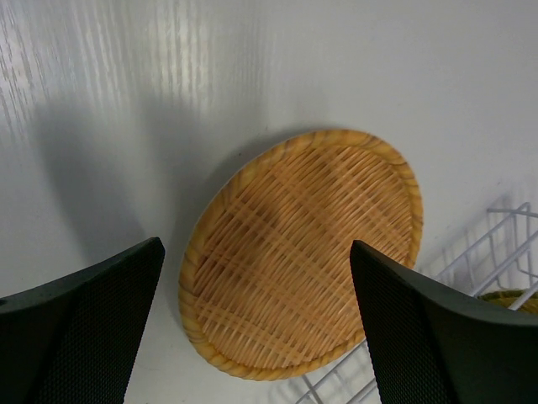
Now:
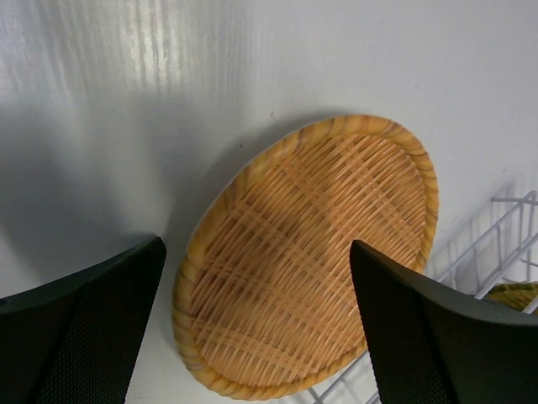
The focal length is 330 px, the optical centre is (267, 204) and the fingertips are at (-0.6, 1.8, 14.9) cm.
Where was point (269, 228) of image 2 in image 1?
[263, 224]
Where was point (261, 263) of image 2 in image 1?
[256, 254]
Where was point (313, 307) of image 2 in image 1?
[307, 300]
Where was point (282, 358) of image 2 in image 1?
[276, 345]
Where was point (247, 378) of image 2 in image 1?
[244, 358]
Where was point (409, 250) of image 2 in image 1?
[398, 252]
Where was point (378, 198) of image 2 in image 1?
[364, 203]
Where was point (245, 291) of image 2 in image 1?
[242, 279]
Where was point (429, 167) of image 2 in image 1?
[410, 176]
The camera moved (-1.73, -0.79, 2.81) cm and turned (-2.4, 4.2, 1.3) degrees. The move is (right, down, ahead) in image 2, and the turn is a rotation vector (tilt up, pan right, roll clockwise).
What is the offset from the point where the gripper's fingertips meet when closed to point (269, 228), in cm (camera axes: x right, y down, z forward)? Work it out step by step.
Same point in image 1: (263, 224)
Lens distortion: small
With the camera's turn undone = (263, 224) rotated by (2.4, -4.2, -1.3) degrees = (239, 211)
Shift in x = 239 - 269 = -30 px
Pixels from centre = 239 - 267 = -28 px
Depth = (focal length · move right - pixels from centre · move ahead) / shift = (330 · (-1.73) - (-28) · 2.81) / (-30) = (-570.9 - (-78.68)) / (-30) = -492.22 / (-30) = 16.4 cm
Right of the camera = (x - centre x) · depth / focal length = (269 - 267) · 16.4 / 330 = 0.1 cm
Down from the camera = (y - centre y) · depth / focal length = (228 - 204) · 16.4 / 330 = 1.2 cm
Offset = (right, down, depth) - fingertips = (0.1, 1.2, 16.4) - (-0.6, 1.8, 14.9) = (0.7, -0.6, 1.5) cm
Between the fingers? maybe
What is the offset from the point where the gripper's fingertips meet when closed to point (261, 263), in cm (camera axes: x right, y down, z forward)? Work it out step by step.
Same point in image 1: (256, 254)
Lens distortion: small
With the camera's turn undone = (256, 254) rotated by (2.4, -4.2, -1.3) degrees = (233, 241)
Shift in x = 233 - 261 = -28 px
Pixels from centre = 233 - 267 = -34 px
Depth = (focal length · move right - pixels from centre · move ahead) / shift = (330 · (-1.73) - (-34) · 2.81) / (-28) = (-570.9 - (-95.54)) / (-28) = -475.36 / (-28) = 17.0 cm
Right of the camera = (x - centre x) · depth / focal length = (261 - 267) · 17.0 / 330 = -0.3 cm
Down from the camera = (y - centre y) · depth / focal length = (263 - 204) · 17.0 / 330 = 3.0 cm
Offset = (right, down, depth) - fingertips = (-0.3, 3.0, 17.0) - (-0.6, 1.8, 14.9) = (0.3, 1.2, 2.1) cm
Between the fingers? no
